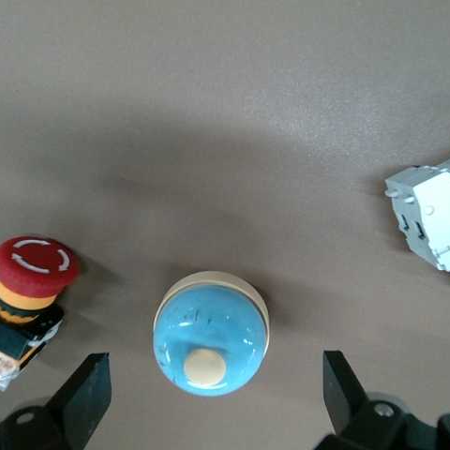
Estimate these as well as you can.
**How much should the claw move across and up or down to aim at the red button at column 37, row 266?
[A] 8.8 cm to the right, then 3.9 cm down [B] 8.8 cm to the right, then 3.9 cm up [C] 8.8 cm to the left, then 3.9 cm down [D] 8.8 cm to the left, then 3.9 cm up**
[D] 8.8 cm to the left, then 3.9 cm up

**In the direction the gripper is pointing, how far off is the red button at column 37, row 266?
[A] 1.6 cm [B] 3.0 cm**
[A] 1.6 cm

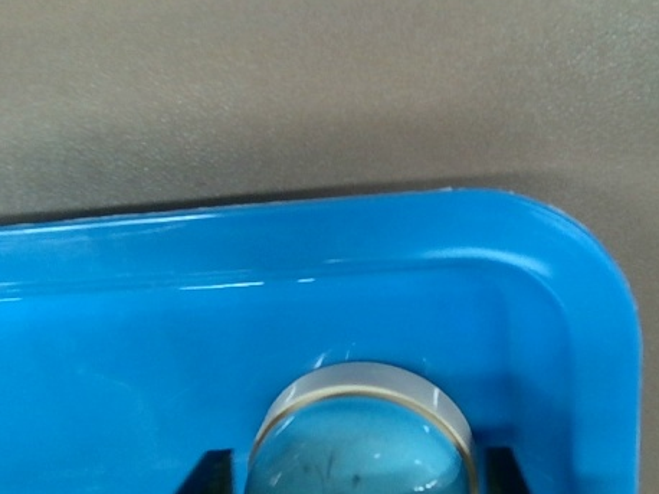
**How much should the claw move across and up or down to aim at the tray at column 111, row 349?
[A] 7.2 cm to the right, then 3.5 cm down [B] 7.2 cm to the left, then 3.5 cm down [C] 7.2 cm to the left, then 3.5 cm up [D] 7.2 cm to the right, then 3.5 cm up**
[C] 7.2 cm to the left, then 3.5 cm up

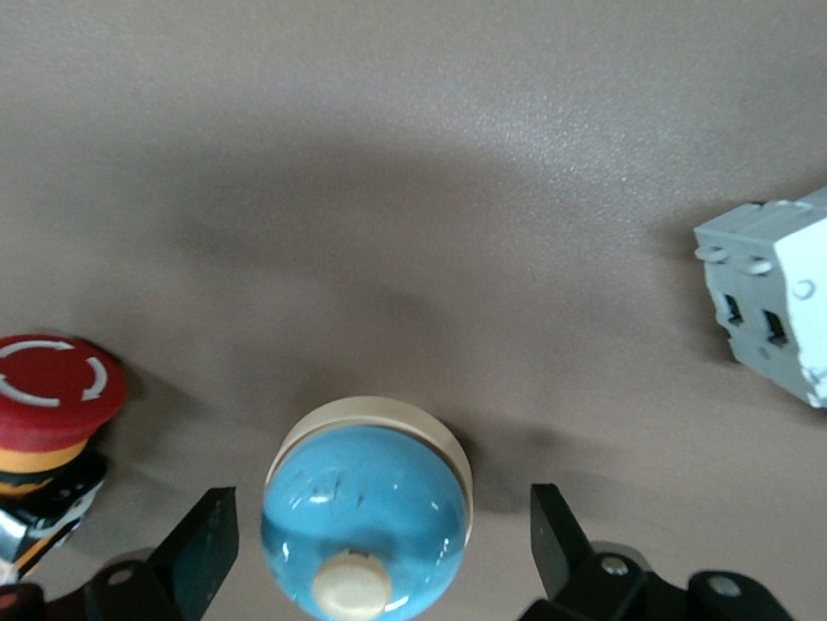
**How much should the claw move across and up or down to aim at the red button?
[A] 8.5 cm to the left, then 4.3 cm down [B] 8.5 cm to the left, then 4.3 cm up [C] 8.5 cm to the right, then 4.3 cm up [D] 8.5 cm to the right, then 4.3 cm down**
[B] 8.5 cm to the left, then 4.3 cm up

